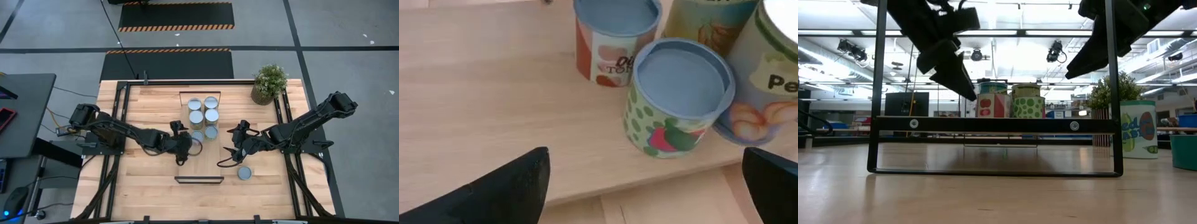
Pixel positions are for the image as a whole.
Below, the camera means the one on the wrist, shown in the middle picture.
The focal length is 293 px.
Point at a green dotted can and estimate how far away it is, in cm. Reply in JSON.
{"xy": [680, 97], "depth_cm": 17.7}
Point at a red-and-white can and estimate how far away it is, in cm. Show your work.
Pixel: (618, 29)
Edges: (576, 32), (655, 32)
Span in the image = 655 - 576 = 79 px
Physical span ≈ 5.7 cm
Distance = focal length · physical span / span in the image = 293 · 5.7 / 79 = 21.1 cm
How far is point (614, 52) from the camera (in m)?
0.205
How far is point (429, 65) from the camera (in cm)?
22.8
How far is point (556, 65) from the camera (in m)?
0.246
